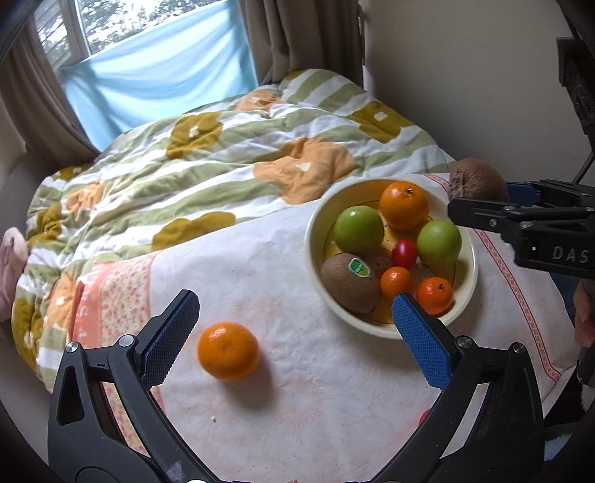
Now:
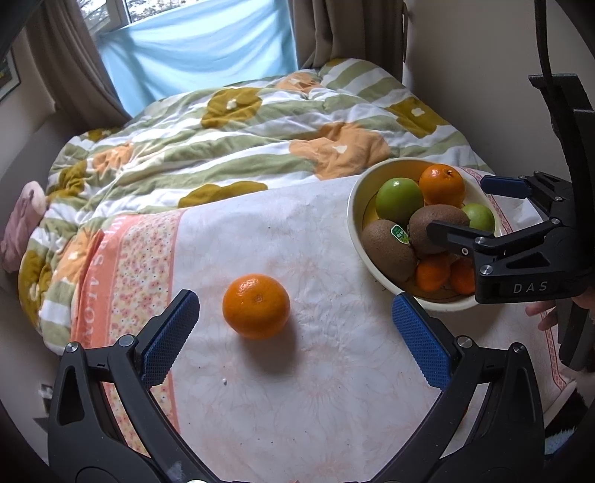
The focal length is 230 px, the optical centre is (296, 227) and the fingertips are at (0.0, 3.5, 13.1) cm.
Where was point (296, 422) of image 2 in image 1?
[283, 448]
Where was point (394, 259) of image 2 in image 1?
[355, 294]
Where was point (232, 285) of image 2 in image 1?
[203, 335]
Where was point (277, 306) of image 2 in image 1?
[246, 352]
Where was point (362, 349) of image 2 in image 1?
[335, 379]
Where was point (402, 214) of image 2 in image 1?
[362, 244]
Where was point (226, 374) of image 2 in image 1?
[214, 412]
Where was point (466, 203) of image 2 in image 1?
[432, 216]
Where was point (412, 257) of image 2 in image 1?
[373, 289]
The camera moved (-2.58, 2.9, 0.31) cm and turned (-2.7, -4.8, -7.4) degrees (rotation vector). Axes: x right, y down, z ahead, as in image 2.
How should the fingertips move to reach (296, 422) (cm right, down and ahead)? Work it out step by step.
Same point in image 1: (283, 448)
Lens distortion: too large to triangulate
Depth by eye ≈ 14.4 cm
Right of the camera ≈ 0.0 cm
Down from the camera ≈ 17.0 cm
Offset = (right, down, depth) - fingertips = (0.0, 17.0, 14.4) - (0.0, 3.5, 13.1) = (0.0, 13.5, 1.3) cm
Would closing now pinch that exact spot? no
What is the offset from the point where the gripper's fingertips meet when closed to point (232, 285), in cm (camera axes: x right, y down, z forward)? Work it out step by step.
Same point in image 1: (203, 335)
Lens distortion: too large to triangulate
Depth by eye ≈ 18.4 cm
Right of the camera ≈ -5.4 cm
Down from the camera ≈ 4.9 cm
Offset = (right, down, depth) - fingertips = (-5.4, 4.9, 18.4) - (0.0, 3.5, 13.1) = (-5.4, 1.4, 5.3) cm
Would closing now pinch that exact spot? no
